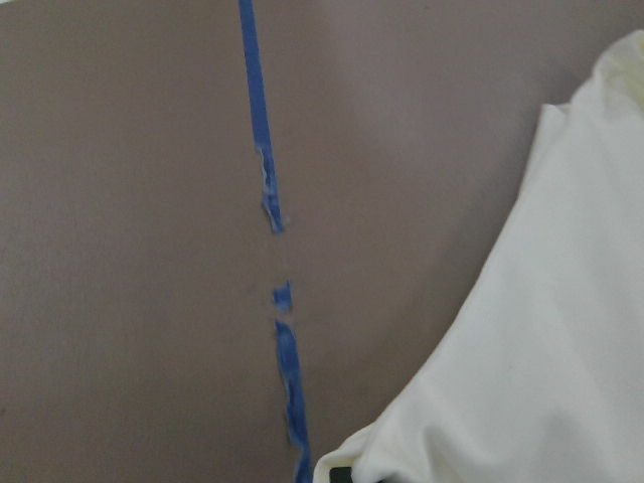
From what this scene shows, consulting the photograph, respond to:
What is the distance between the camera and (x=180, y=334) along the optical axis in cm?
23.4

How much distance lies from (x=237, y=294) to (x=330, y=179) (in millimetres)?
82

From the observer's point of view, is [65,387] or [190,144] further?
[190,144]

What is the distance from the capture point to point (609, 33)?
0.926 ft

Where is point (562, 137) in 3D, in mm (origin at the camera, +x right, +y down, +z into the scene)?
(130, -58, 252)

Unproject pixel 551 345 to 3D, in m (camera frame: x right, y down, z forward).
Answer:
(0.100, 0.044, 0.204)

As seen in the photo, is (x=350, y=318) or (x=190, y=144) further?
(x=190, y=144)

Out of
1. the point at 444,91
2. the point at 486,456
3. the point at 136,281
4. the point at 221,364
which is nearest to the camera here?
the point at 486,456

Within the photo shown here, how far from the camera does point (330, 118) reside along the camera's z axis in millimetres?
283

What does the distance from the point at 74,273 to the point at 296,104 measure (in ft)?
0.534

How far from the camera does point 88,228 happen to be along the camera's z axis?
274 mm

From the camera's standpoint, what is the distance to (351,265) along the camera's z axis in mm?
238

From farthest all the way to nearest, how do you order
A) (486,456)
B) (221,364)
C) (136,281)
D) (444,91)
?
1. (444,91)
2. (136,281)
3. (221,364)
4. (486,456)

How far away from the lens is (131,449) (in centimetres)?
21.3

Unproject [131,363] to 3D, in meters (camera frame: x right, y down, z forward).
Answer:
(-0.095, 0.059, 0.232)

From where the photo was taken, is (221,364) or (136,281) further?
(136,281)

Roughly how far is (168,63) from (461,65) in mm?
196

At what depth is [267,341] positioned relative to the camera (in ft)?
0.743

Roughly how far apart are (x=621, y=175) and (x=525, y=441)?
0.142 m

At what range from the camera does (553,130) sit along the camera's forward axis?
0.255 metres

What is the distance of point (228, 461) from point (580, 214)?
202 millimetres

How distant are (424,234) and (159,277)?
142mm

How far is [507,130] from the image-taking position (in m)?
0.261
